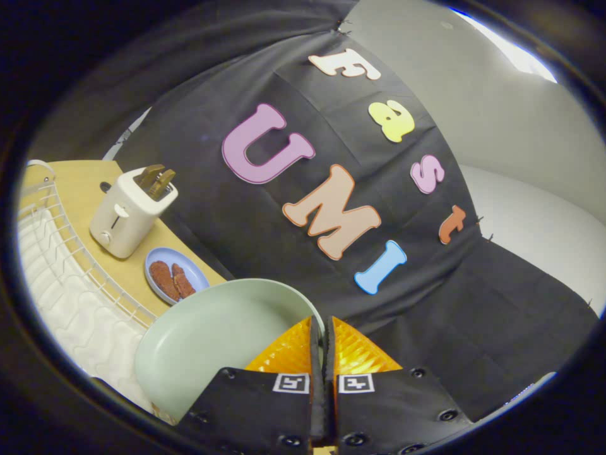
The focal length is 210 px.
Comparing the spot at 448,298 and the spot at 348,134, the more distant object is the spot at 448,298.
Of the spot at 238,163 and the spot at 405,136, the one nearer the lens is the spot at 238,163.
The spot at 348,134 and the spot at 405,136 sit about 31.5 cm from each other.
